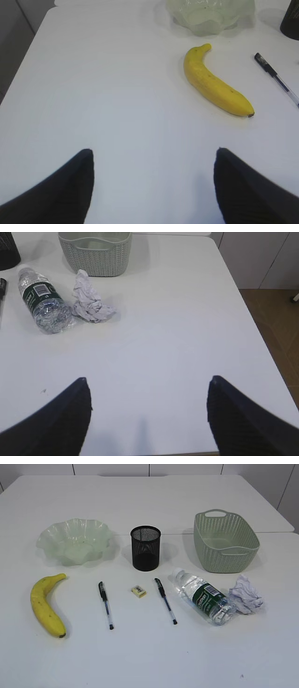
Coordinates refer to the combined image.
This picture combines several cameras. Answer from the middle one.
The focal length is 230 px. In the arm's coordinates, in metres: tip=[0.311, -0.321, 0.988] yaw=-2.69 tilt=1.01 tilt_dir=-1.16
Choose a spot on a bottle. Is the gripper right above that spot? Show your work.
Bottle: pixel (42, 301)
Going straight down, the gripper lands at: (132, 447)
Offset right in the picture ≈ -0.157 m
Offset up in the picture ≈ 0.219 m
Picture right, in the arm's axes = (cos(yaw), sin(yaw)) = (cos(-2.69), sin(-2.69)) = (-0.900, -0.436)
Picture up, in the arm's axes = (-sin(yaw), cos(yaw)) = (0.436, -0.900)
Move = offset right · picture right + offset up · picture up = -0.157 · (-0.900, -0.436) + 0.219 · (0.436, -0.900) = (0.237, -0.129) m
New position = tip + move = (0.311, -0.321) + (0.237, -0.129) = (0.548, -0.450) m
Length of the move = √(0.237² + (-0.129)²) = 0.270 m
Lined up (within 0.02 m)? 0.270 ≥ 0.02, so no
